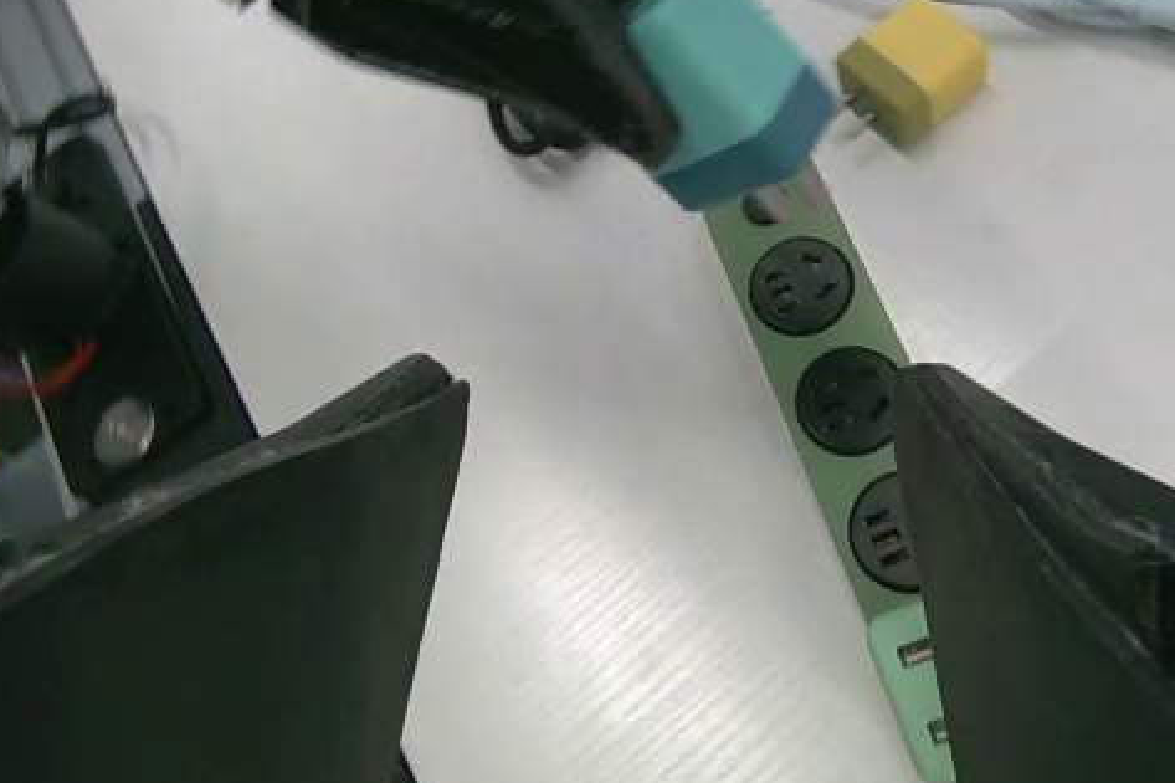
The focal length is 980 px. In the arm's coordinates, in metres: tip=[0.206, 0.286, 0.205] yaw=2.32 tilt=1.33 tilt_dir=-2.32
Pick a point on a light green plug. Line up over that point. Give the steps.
Light green plug: at (910, 692)
Spot straight below the gripper: (832, 552)
Gap right in the picture ≈ 0.023 m
Gap up in the picture ≈ -0.041 m
Picture right, in the arm's axes = (cos(yaw), sin(yaw)) = (cos(2.32), sin(2.32)) = (-0.681, 0.732)
Picture up, in the arm's axes = (-sin(yaw), cos(yaw)) = (-0.732, -0.681)
Move = gap right * picture right + gap up * picture up = 0.023 * (-0.681, 0.732) + (-0.041) * (-0.732, -0.681) = (0.014, 0.045) m
New position = tip + move = (0.206, 0.286) + (0.014, 0.045) = (0.220, 0.331) m
Length of the move = sqrt(0.014^2 + 0.045^2) = 0.047 m
Lined up to begin with (within 0.02 m)? 0.047 >= 0.02, so no
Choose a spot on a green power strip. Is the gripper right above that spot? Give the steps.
Green power strip: at (803, 334)
Spot straight below the gripper: (832, 552)
Gap right in the picture ≈ -0.005 m
Gap up in the picture ≈ 0.072 m
Picture right, in the arm's axes = (cos(yaw), sin(yaw)) = (cos(2.32), sin(2.32)) = (-0.681, 0.732)
Picture up, in the arm's axes = (-sin(yaw), cos(yaw)) = (-0.732, -0.681)
Move = gap right * picture right + gap up * picture up = -0.005 * (-0.681, 0.732) + 0.072 * (-0.732, -0.681) = (-0.049, -0.053) m
New position = tip + move = (0.206, 0.286) + (-0.049, -0.053) = (0.157, 0.233) m
Length of the move = sqrt((-0.049)^2 + (-0.053)^2) = 0.072 m
Lined up (within 0.02 m)? 0.072 >= 0.02, so no
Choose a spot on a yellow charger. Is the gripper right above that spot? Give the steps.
Yellow charger: at (910, 78)
Spot straight below the gripper: (832, 552)
Gap right in the picture ≈ 0.039 m
Gap up in the picture ≈ 0.171 m
Picture right, in the arm's axes = (cos(yaw), sin(yaw)) = (cos(2.32), sin(2.32)) = (-0.681, 0.732)
Picture up, in the arm's axes = (-sin(yaw), cos(yaw)) = (-0.732, -0.681)
Move = gap right * picture right + gap up * picture up = 0.039 * (-0.681, 0.732) + 0.171 * (-0.732, -0.681) = (-0.152, -0.088) m
New position = tip + move = (0.206, 0.286) + (-0.152, -0.088) = (0.054, 0.198) m
Length of the move = sqrt((-0.152)^2 + (-0.088)^2) = 0.176 m
Lined up (within 0.02 m)? 0.176 >= 0.02, so no
